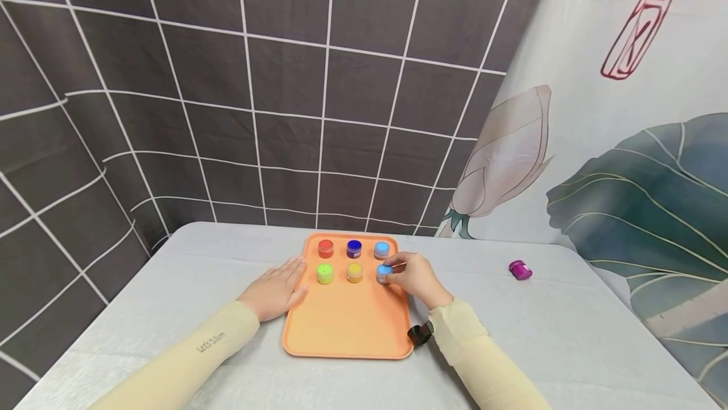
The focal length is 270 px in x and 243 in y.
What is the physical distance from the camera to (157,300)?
482mm

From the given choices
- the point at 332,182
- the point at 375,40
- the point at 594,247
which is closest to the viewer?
the point at 375,40

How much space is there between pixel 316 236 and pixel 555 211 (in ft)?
1.921

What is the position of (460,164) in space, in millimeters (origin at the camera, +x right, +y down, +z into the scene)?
(208, -94, 554)

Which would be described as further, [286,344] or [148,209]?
[148,209]

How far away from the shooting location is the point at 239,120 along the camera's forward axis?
0.493 m

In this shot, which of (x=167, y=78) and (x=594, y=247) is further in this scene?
(x=594, y=247)

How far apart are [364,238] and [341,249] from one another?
7.0cm

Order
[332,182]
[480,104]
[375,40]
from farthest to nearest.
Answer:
1. [332,182]
2. [480,104]
3. [375,40]

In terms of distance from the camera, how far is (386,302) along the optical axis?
520 mm

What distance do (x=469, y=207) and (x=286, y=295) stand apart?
459 mm

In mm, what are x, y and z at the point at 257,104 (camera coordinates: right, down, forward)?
(-183, -199, 476)

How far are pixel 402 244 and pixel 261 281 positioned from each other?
33.5cm

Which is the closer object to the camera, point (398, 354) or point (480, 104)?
point (398, 354)

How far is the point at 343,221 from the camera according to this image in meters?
0.662

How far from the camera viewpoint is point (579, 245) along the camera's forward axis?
2.292 ft

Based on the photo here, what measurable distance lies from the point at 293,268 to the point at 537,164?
22.21 inches

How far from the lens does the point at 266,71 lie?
17.51 inches

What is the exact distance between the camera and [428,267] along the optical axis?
18.30 inches

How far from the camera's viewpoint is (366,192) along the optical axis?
60.8 centimetres

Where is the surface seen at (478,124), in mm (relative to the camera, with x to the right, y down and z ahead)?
(224, -168, 503)

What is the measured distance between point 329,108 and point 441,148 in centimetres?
23.2

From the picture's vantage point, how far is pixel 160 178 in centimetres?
57.5
